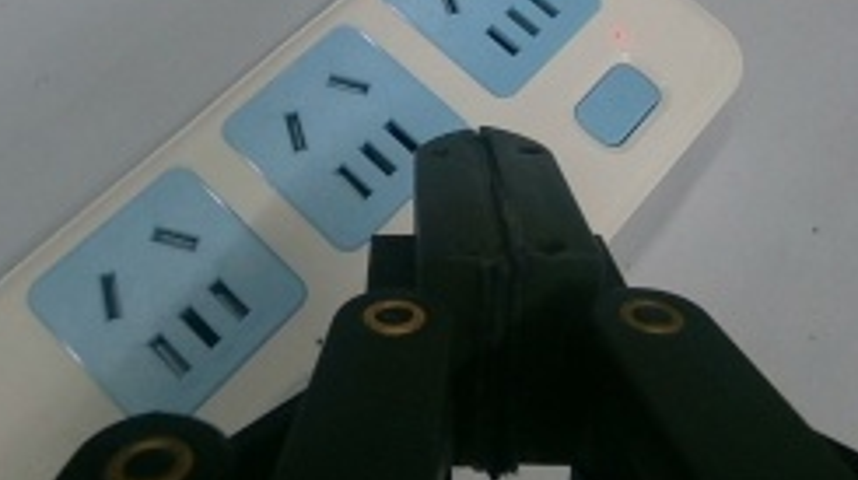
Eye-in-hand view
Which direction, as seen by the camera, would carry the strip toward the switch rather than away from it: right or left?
right

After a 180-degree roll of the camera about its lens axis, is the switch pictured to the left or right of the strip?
left

